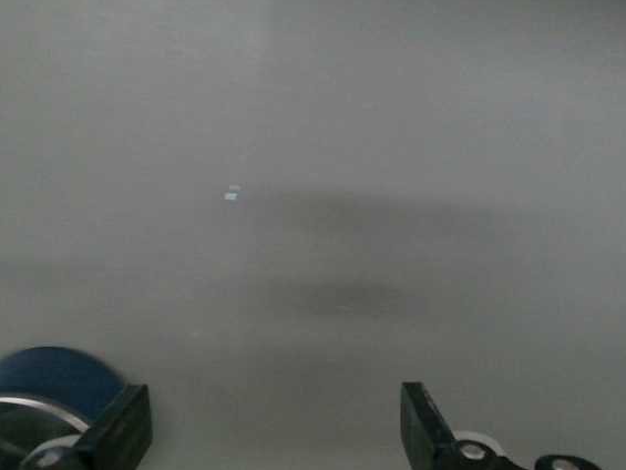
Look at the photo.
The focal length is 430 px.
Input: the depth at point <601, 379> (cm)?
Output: 52.8
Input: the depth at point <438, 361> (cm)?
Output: 49.3
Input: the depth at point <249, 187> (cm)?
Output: 40.6
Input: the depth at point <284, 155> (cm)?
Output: 40.0
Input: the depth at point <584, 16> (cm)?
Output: 39.0
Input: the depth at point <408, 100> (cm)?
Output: 39.7
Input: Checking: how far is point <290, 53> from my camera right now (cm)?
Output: 37.3
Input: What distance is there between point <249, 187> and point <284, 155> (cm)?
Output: 4.4
